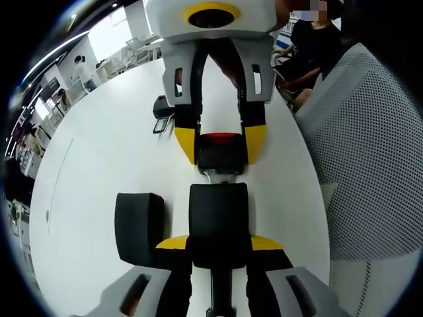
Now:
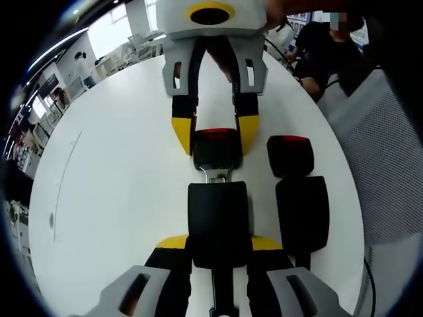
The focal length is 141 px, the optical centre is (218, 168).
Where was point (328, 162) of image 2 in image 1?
[282, 165]
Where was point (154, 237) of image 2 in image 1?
[105, 228]
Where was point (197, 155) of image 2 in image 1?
moved
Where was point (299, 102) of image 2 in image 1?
hidden
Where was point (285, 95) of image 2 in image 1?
hidden
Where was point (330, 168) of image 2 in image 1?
[284, 173]
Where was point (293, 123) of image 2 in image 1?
hidden
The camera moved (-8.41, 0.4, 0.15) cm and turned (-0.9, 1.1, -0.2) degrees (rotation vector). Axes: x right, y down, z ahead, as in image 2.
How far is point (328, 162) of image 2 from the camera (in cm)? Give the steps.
In image 1: (282, 165)
Lens distortion: too large to triangulate
Depth ≈ 15.7 cm
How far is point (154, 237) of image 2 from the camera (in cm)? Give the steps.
In image 1: (105, 228)
Lens distortion: too large to triangulate
Depth ≈ 12.6 cm
